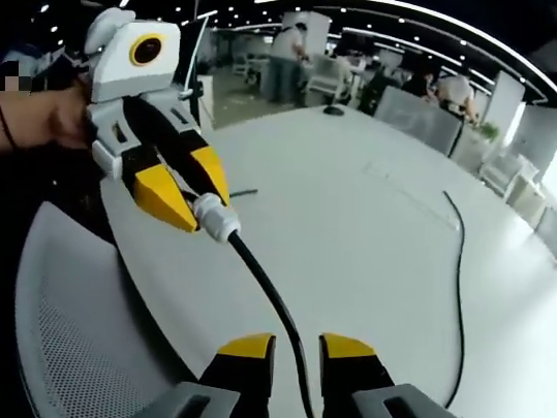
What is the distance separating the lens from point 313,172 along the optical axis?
512 millimetres

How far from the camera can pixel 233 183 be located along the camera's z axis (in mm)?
456

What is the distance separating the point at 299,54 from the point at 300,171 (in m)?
3.192

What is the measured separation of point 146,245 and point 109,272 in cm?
8.3

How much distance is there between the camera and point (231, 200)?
41.3 cm

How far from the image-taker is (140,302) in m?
0.248

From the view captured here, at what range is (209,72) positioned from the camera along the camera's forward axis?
4.493 meters

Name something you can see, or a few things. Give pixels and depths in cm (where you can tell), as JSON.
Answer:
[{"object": "gland", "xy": [220, 224], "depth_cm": 11.2}, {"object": "cable", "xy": [297, 357]}, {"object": "mesh chair", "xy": [62, 334]}]

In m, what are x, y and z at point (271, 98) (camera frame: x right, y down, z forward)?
(-0.139, -1.886, 3.384)

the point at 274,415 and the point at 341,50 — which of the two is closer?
the point at 274,415

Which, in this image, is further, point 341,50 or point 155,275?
point 341,50

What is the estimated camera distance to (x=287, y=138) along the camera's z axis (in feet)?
2.138

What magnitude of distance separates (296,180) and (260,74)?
13.776 ft

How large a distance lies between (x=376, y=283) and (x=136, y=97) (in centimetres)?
38.2

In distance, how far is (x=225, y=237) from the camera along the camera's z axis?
112 mm

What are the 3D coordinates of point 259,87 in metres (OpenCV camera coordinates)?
(-0.395, -2.469, 3.916)

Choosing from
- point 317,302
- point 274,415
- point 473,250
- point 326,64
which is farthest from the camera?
point 326,64

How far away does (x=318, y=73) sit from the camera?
2501 millimetres
